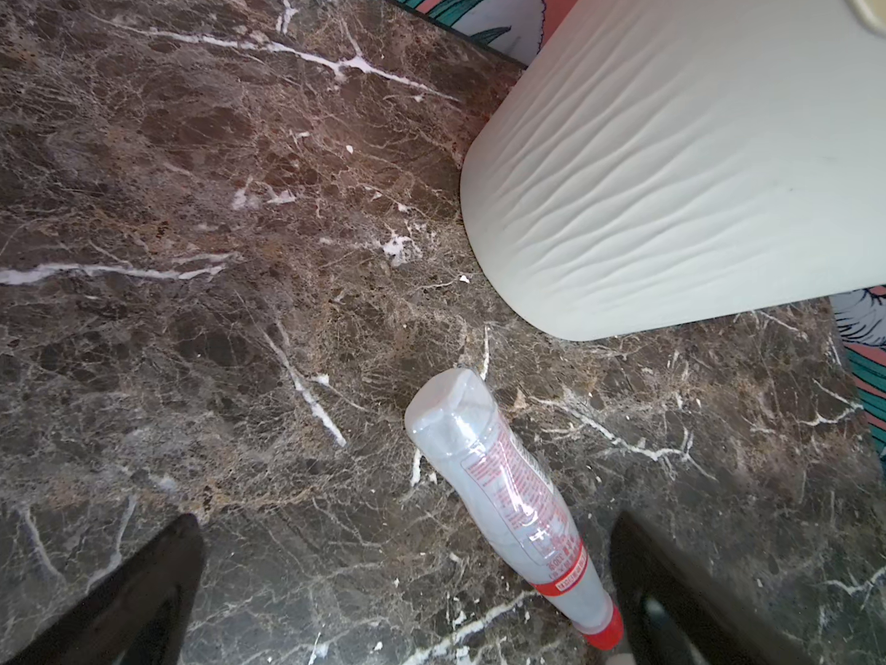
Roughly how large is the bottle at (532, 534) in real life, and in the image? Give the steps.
Real size: about 20.9 cm
Opposite edges: (428, 382), (610, 648)
Size in the image = sqrt((610 - 428)^2 + (648 - 382)^2) = 322 px
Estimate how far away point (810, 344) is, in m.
0.555
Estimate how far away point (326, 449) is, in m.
0.259
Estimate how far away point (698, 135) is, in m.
0.188
